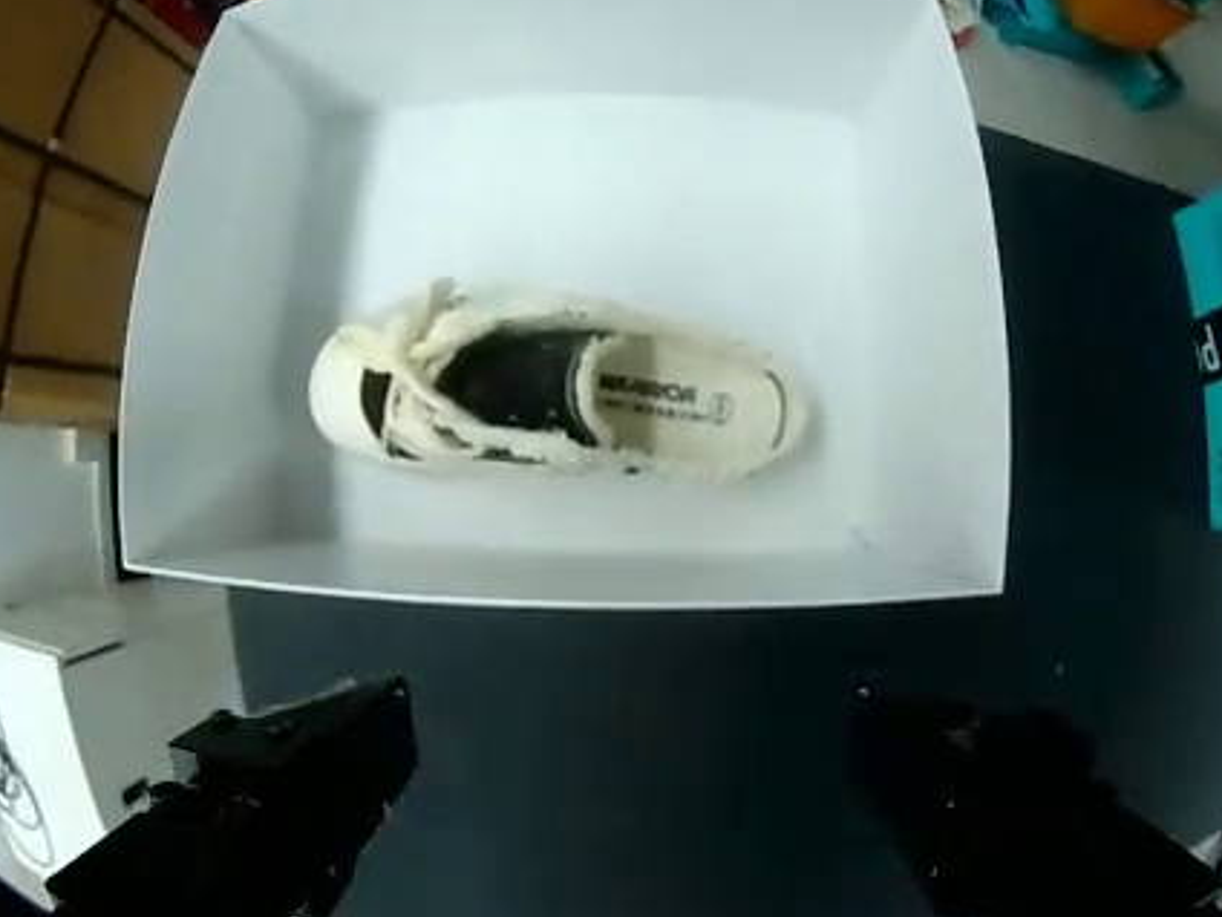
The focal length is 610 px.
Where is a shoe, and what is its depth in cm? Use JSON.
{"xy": [525, 376], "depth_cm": 26.6}
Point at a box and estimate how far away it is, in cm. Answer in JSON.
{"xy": [721, 165], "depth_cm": 34.1}
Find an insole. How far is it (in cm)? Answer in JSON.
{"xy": [678, 402], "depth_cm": 31.4}
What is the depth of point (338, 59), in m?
0.27
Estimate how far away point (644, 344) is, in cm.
31.5
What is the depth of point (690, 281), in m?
0.34
